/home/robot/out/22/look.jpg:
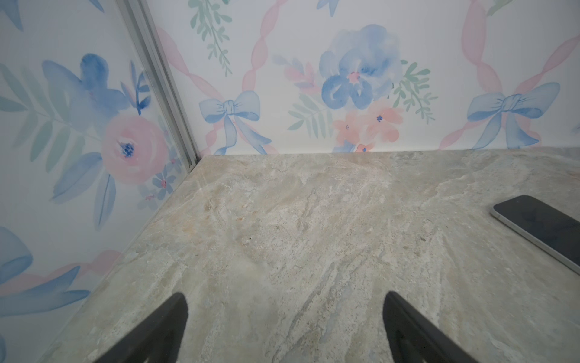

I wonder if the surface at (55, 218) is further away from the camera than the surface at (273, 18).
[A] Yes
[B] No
B
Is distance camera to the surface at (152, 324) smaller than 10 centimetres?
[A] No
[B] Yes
B
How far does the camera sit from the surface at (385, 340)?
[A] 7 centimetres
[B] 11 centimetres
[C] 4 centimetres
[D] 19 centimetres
D
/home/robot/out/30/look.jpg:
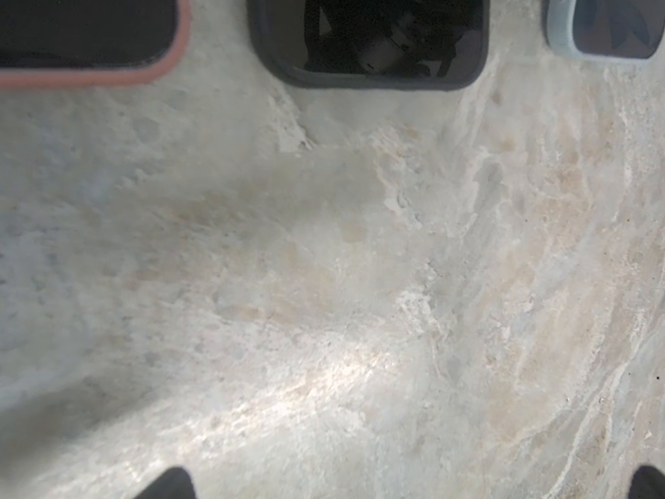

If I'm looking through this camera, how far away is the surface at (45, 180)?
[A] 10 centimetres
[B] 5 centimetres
A
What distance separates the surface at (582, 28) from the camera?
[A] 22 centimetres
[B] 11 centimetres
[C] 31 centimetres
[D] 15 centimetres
D
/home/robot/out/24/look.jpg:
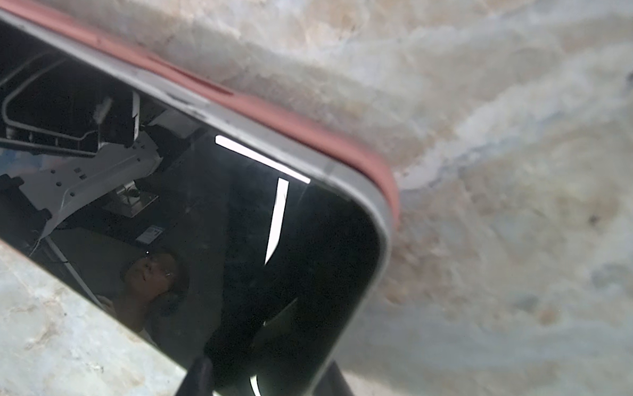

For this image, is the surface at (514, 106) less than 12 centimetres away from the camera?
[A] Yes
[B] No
A
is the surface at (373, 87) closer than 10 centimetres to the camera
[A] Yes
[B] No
A
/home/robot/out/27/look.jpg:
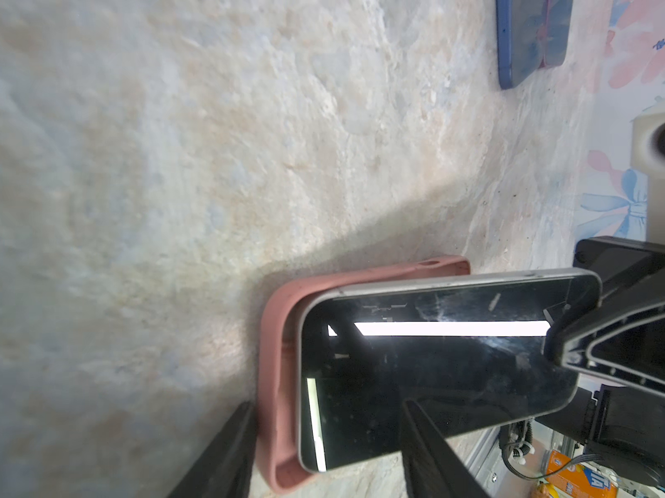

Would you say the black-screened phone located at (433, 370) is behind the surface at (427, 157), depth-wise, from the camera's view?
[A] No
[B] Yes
A
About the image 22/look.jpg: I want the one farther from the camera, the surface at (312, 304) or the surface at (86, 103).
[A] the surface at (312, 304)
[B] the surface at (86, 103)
B
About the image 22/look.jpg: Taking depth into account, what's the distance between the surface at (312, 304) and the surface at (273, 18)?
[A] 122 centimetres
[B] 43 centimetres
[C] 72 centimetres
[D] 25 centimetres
B
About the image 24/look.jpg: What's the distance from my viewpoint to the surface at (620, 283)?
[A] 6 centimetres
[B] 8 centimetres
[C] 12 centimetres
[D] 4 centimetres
B
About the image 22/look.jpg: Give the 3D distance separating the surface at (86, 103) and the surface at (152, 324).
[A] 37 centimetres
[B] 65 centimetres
A
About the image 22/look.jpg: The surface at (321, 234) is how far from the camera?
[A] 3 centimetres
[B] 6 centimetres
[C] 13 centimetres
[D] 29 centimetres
D
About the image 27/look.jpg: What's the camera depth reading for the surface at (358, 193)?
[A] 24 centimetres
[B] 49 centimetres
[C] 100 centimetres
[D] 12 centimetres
D
